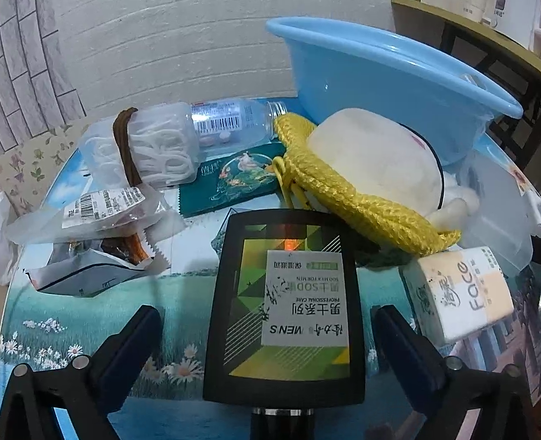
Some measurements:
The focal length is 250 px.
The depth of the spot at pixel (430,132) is 14 cm.
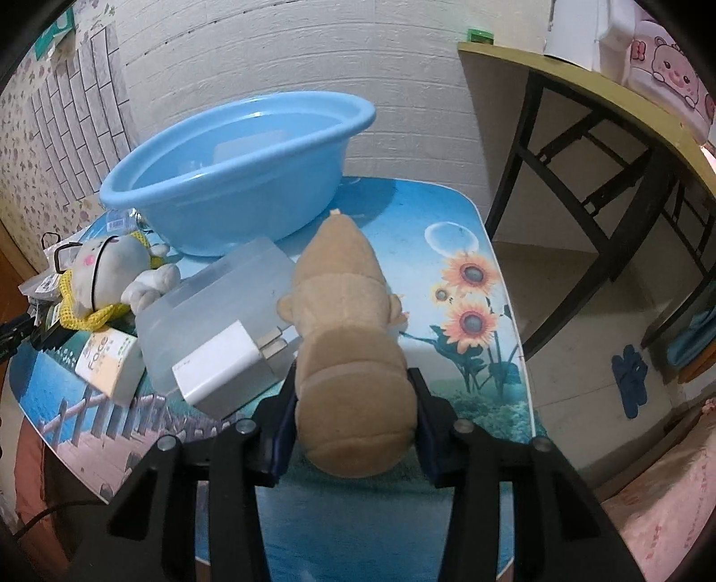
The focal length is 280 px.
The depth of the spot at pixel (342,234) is 12 cm.
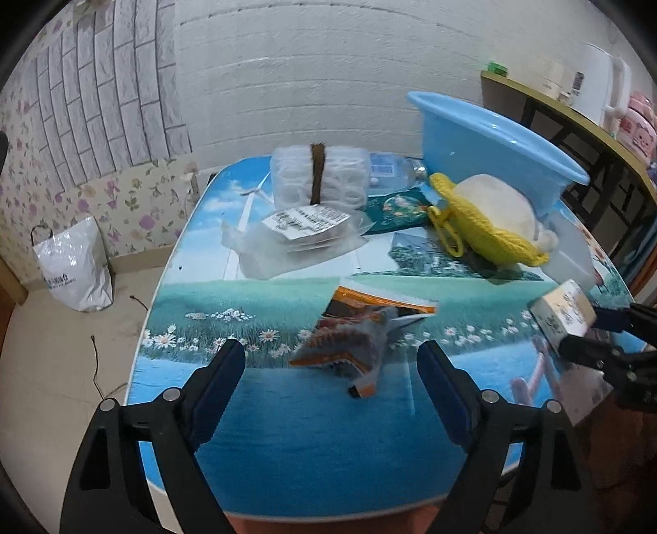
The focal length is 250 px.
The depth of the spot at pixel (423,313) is 15 cm.
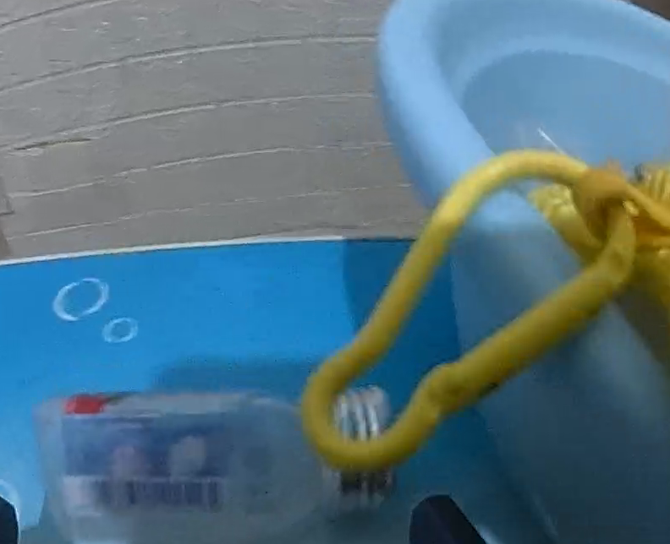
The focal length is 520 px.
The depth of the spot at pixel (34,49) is 45 cm.
